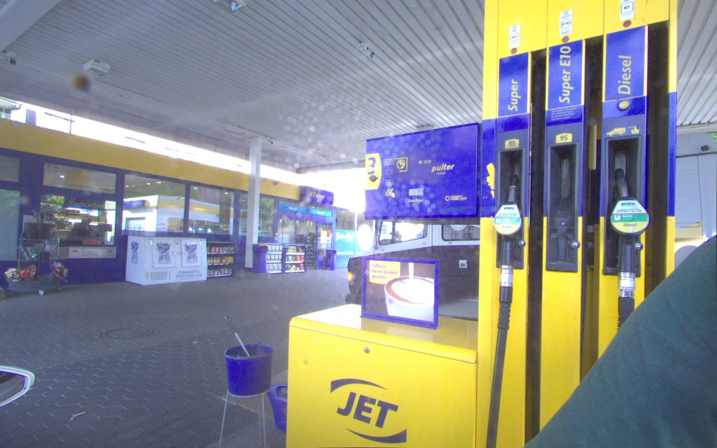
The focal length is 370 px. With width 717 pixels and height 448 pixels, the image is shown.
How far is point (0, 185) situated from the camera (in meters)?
7.79

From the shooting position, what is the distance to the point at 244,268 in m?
13.1

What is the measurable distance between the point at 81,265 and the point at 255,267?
4608 mm

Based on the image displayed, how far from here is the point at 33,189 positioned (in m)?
8.22

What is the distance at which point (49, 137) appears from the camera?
27.4ft

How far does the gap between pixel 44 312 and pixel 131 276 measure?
3511 mm

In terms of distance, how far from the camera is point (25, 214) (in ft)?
26.6

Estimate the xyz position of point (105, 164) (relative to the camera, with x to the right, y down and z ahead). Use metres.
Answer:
(-6.45, -1.63, 9.32)

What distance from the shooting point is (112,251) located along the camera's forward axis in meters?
9.59

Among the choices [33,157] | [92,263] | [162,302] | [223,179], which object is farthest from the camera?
[223,179]

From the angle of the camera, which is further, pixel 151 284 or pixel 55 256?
pixel 151 284

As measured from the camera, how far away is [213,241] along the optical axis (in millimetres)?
11605

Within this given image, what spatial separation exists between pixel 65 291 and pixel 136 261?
6.01 ft

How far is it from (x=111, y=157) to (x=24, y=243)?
295 centimetres

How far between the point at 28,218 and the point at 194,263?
378cm

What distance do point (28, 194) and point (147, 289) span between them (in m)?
3.16

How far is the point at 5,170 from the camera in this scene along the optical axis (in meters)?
7.89

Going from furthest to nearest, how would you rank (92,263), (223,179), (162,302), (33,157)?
(223,179)
(92,263)
(33,157)
(162,302)

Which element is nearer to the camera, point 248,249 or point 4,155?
point 4,155

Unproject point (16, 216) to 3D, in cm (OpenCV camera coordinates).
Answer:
(-751, -31, 805)

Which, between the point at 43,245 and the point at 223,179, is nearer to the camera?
the point at 43,245

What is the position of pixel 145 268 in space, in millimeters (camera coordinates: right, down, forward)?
(-5445, 928, 9350)

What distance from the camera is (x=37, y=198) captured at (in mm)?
8280
